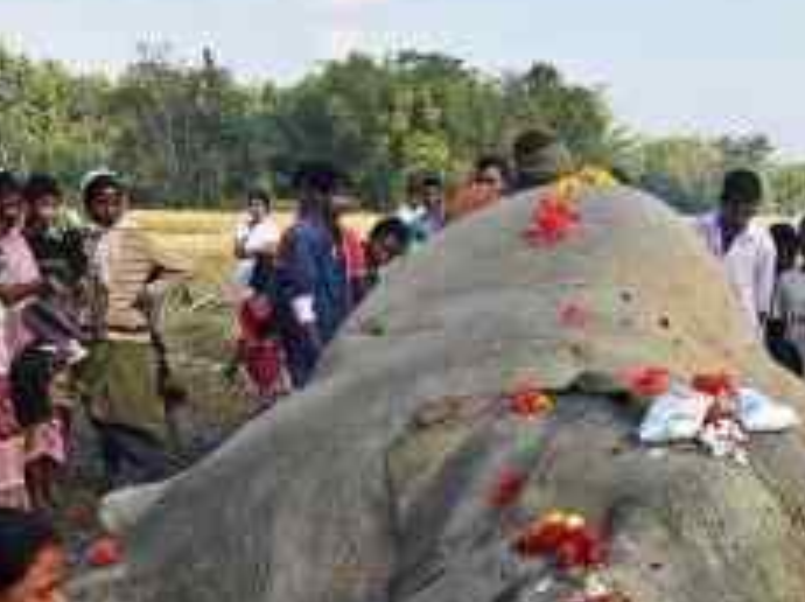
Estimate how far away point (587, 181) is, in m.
8.285
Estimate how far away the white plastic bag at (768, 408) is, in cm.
499.2
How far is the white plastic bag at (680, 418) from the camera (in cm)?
484.4
